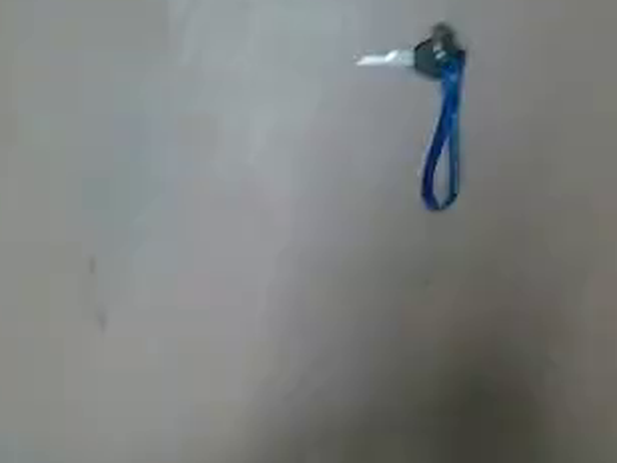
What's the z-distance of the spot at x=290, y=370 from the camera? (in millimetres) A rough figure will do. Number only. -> 527
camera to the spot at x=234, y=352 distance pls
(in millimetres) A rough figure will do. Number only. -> 527
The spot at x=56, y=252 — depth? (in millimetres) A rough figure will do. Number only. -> 522
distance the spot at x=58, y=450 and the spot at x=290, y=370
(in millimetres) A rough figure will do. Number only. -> 169
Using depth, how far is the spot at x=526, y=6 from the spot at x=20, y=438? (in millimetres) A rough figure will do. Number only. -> 444
